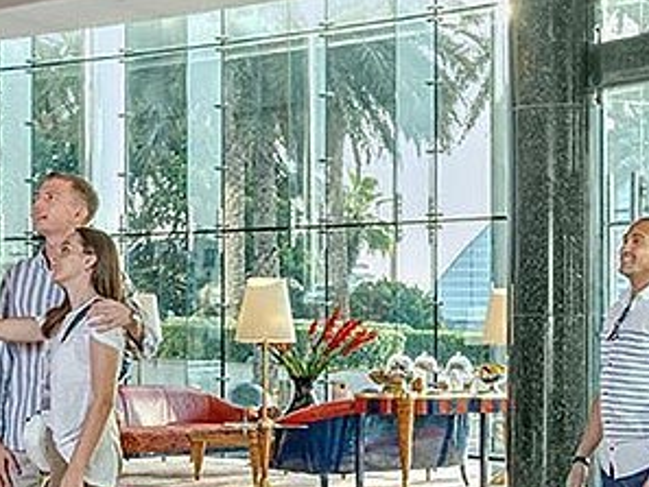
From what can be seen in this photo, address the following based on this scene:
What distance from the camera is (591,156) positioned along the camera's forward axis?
1078cm

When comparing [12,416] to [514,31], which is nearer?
[12,416]

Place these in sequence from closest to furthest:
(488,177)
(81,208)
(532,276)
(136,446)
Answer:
(81,208), (532,276), (136,446), (488,177)

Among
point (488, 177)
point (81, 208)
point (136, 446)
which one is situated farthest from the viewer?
point (488, 177)

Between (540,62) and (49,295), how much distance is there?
6185 millimetres

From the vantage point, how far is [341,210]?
18.5 meters

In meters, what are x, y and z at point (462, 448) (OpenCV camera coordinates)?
(1.08, 1.62, 13.82)

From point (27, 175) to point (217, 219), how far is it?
275 cm

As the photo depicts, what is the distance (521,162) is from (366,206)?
748 cm

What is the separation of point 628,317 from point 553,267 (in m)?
5.28

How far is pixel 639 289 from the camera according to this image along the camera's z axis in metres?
5.50

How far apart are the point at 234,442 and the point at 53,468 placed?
864cm

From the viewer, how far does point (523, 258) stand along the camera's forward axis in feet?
35.7

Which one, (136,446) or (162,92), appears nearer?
(136,446)

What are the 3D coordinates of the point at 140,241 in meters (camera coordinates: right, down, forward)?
(-2.07, -0.03, 19.59)

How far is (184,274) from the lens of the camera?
19.3 m

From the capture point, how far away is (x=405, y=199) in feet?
59.7

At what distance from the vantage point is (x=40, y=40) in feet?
66.4

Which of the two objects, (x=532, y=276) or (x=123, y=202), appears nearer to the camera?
(x=532, y=276)

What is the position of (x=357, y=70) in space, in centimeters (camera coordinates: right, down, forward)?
(34, -181, 1852)

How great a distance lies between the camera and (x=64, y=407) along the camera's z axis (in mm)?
4937

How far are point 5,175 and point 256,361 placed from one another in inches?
162

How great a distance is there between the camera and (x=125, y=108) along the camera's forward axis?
65.1 ft
